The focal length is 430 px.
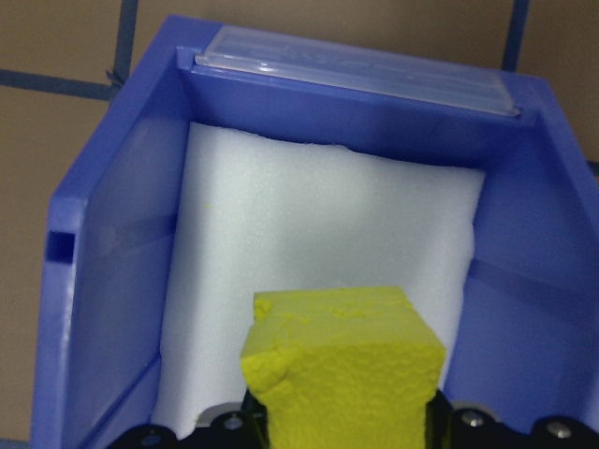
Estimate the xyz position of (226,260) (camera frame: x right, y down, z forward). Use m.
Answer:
(-0.044, 0.021, 0.251)

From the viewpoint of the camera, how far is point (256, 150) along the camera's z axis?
0.808ft

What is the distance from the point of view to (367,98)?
0.697ft

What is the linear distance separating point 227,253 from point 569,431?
185mm

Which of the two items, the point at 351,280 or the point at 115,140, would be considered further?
the point at 351,280

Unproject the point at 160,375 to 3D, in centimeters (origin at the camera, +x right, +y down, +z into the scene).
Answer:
(-8.5, 9.0, 25.7)

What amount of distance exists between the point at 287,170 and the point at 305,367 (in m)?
0.147

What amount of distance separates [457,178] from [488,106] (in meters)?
0.048

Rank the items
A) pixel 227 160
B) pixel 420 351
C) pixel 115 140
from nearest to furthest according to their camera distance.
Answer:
pixel 420 351, pixel 115 140, pixel 227 160

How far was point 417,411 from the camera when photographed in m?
0.123

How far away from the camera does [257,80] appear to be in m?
0.210

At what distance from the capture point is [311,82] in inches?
8.25

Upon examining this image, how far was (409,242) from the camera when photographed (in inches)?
9.99

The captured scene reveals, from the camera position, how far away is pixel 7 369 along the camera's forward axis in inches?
10.73

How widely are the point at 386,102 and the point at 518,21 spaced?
0.129 metres

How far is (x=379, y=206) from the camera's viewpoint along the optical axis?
0.826 feet

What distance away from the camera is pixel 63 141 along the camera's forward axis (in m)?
0.268

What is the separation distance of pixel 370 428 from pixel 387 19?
0.237m

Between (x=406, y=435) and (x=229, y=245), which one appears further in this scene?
(x=229, y=245)

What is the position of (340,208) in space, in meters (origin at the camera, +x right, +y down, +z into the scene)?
(0.021, -0.010, 0.251)

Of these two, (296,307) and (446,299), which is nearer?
(296,307)

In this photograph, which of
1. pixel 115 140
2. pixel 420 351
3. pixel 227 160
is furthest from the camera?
pixel 227 160

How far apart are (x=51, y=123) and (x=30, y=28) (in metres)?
0.058
